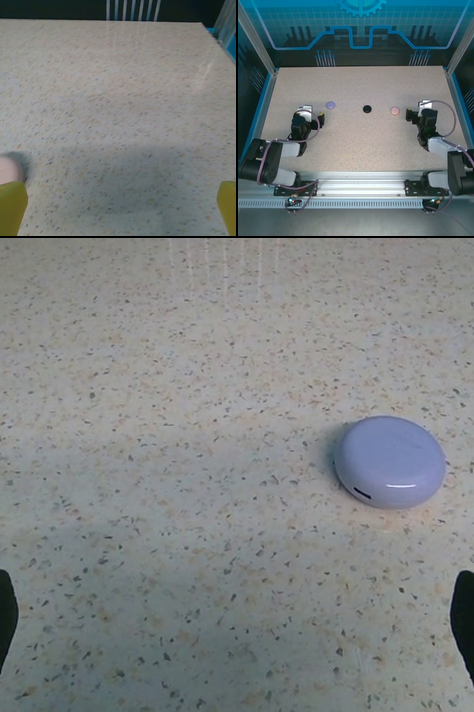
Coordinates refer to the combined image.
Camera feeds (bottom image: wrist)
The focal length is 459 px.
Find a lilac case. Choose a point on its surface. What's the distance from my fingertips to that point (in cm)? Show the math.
Where the fingertips would meet: pixel (232, 600), depth ~ 9.3 cm
Lilac case: pixel (390, 460), depth ~ 20.3 cm
Forward = object depth - fingertip depth = 20.3 - 9.3 = 11.0 cm
Right of the fingertips ~ 7.2 cm
Down from the fingertips ~ -2.2 cm
Straight-line distance = sqrt(forward**2 + right**2 + down**2) = sqrt(11.0**2 + 7.2**2 + (-2.2)**2) = 13.3 cm
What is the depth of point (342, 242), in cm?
40.2
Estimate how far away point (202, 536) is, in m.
0.20
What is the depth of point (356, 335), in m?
0.30
